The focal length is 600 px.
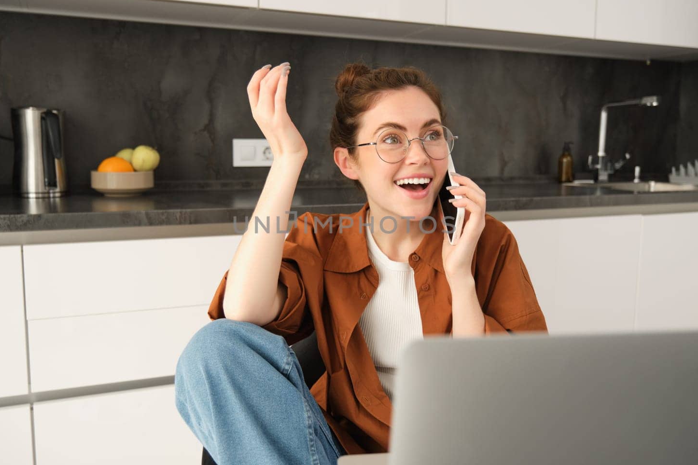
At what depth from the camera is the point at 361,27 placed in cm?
217

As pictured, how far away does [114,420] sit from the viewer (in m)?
1.59

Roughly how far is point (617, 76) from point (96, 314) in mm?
2562

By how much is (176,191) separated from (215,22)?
61 centimetres

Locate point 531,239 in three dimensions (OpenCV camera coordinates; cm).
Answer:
(61, 2, 201)

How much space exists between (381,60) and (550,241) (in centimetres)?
100

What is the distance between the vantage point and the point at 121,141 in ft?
6.81

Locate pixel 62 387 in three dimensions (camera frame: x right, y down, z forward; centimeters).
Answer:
(-72, 39, 153)

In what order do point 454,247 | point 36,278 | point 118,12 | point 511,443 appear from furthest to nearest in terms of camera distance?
point 118,12 → point 36,278 → point 454,247 → point 511,443

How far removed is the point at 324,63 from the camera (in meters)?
2.34

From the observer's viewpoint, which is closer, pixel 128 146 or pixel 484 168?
pixel 128 146

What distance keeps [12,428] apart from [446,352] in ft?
4.74

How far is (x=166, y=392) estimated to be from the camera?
163 cm

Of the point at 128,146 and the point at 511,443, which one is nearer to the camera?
the point at 511,443

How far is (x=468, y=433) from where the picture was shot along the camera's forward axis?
1.48ft

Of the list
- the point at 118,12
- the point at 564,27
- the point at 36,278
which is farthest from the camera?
the point at 564,27

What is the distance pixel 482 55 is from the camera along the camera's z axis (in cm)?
262

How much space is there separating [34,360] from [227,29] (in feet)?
4.26

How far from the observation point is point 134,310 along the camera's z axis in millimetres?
1564

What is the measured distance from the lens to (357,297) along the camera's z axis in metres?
1.16

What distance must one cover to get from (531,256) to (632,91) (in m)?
1.44

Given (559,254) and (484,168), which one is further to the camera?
(484,168)

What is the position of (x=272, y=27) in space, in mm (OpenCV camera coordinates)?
(-277, -745, 2184)
